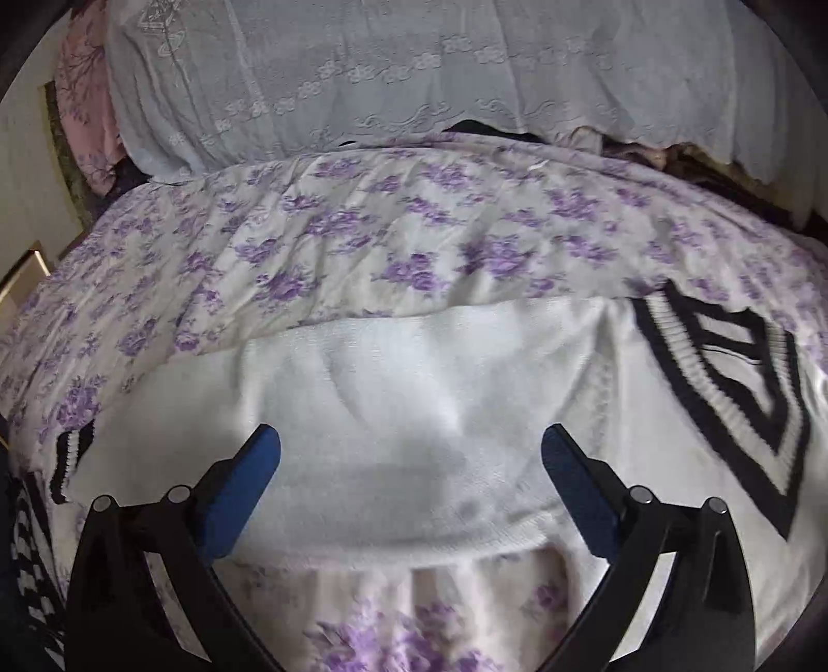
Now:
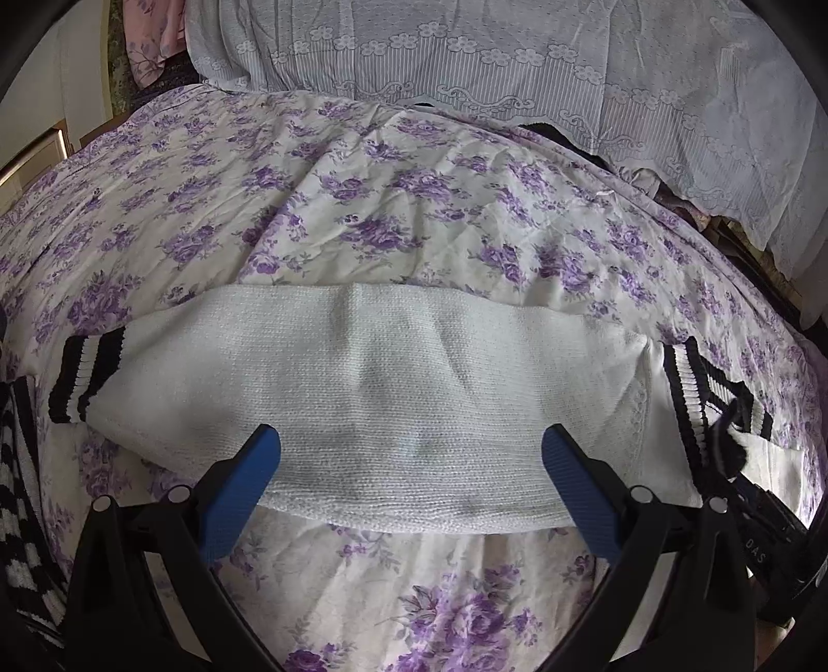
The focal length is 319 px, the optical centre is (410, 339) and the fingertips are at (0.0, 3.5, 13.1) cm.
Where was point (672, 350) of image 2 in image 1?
[644, 302]
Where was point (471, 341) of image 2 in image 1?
[360, 366]
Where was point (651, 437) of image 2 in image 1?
[629, 414]
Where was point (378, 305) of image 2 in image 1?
[267, 355]
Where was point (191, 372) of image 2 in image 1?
[135, 447]
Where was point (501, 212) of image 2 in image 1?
[410, 223]
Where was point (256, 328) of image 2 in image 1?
[177, 400]
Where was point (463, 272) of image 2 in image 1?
[363, 298]
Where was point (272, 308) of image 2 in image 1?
[188, 379]
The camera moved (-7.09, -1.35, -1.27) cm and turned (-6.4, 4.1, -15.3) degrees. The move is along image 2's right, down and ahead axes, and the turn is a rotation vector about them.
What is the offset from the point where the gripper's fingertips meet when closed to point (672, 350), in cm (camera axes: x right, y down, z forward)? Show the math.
In image 1: (644, 302)
Lens distortion: too large to triangulate
Depth by eye ≈ 22.2 cm
Right of the camera ≈ 24.5 cm
Down from the camera ≈ 1.0 cm
From the fingertips = (right, down, depth) - fingertips = (24.5, 1.0, 22.2) - (0.0, 3.5, 13.1) = (24.5, -2.5, 9.1) cm
Between the fingers? no
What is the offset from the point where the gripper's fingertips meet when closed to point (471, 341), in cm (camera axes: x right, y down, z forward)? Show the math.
In image 1: (360, 366)
Lens distortion: small
With the camera's turn undone = (360, 366) rotated by (6.4, -4.1, 15.3) degrees = (336, 313)
Parallax in x = 336 - 471 = -135 px
Pixels from centre = 336 - 410 = -74 px
Depth = (focal length · move right - pixels from centre · move ahead) / parallax = (319 · (-7.09) - (-74) · (-1.27)) / (-135) = (-2261.71 - 93.98) / (-135) = -2355.69 / (-135) = 17.4 cm
Right of the camera = (x - centre x) · depth / focal length = (471 - 410) · 17.4 / 319 = 3.3 cm
Down from the camera = (y - centre y) · depth / focal length = (341 - 339) · 17.4 / 319 = 0.1 cm
From the fingertips = (right, down, depth) - fingertips = (3.3, 0.1, 17.4) - (0.0, 3.5, 13.1) = (3.3, -3.4, 4.3) cm
Between the fingers? no
